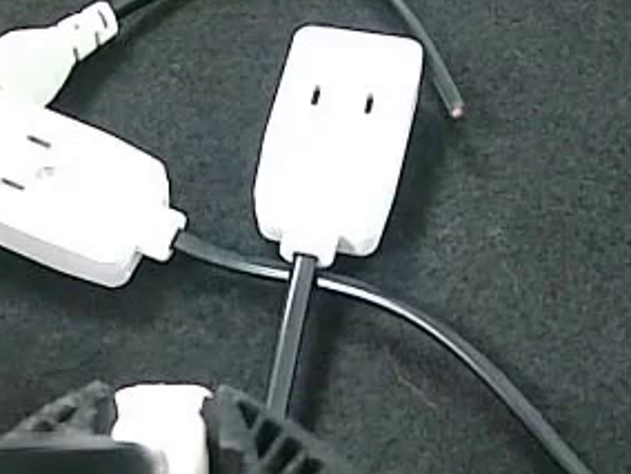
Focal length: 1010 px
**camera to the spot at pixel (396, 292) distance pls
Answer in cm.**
22.2 cm.

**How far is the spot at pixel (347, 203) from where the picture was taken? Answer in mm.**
213 mm, roughly.

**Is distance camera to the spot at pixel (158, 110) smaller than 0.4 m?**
Yes

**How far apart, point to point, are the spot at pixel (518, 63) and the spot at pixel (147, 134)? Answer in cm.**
They're about 9.0 cm apart.

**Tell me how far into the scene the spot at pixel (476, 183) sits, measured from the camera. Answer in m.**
About 0.234 m from the camera.

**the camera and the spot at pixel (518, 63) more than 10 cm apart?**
Yes

